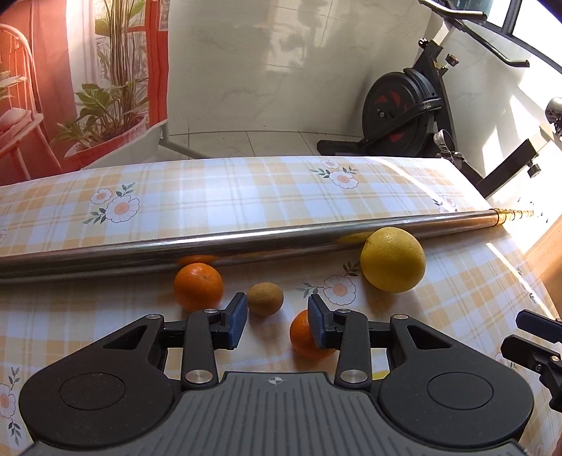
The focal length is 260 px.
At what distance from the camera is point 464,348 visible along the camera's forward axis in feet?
0.20

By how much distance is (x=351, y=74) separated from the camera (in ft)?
3.79

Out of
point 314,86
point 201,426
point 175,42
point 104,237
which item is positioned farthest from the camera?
point 314,86

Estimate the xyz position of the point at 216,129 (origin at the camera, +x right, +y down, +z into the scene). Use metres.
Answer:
(-0.302, -0.551, 1.237)

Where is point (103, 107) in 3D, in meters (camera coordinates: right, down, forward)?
(-0.549, -0.413, 0.626)

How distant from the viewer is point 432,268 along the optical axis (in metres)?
0.26

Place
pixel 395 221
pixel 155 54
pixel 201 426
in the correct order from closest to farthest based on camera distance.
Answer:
pixel 201 426 → pixel 395 221 → pixel 155 54

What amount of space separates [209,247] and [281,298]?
6.7cm

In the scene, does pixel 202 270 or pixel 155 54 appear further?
pixel 155 54

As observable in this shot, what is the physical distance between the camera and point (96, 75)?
0.53m

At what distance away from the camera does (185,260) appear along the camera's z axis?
192mm

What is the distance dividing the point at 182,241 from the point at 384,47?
1.46 meters

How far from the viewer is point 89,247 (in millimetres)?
172

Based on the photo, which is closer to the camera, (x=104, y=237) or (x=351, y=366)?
(x=351, y=366)

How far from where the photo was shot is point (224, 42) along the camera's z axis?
894 millimetres

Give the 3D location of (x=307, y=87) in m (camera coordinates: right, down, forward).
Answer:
(0.162, -0.772, 1.184)

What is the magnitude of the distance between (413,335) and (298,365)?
0.378 ft

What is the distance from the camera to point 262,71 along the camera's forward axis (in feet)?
3.48

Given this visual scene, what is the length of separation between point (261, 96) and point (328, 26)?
502mm

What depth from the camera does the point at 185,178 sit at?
0.29 metres

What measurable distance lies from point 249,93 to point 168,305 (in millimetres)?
1212

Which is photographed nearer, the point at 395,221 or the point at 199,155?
the point at 395,221

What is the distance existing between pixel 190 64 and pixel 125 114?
0.42 metres
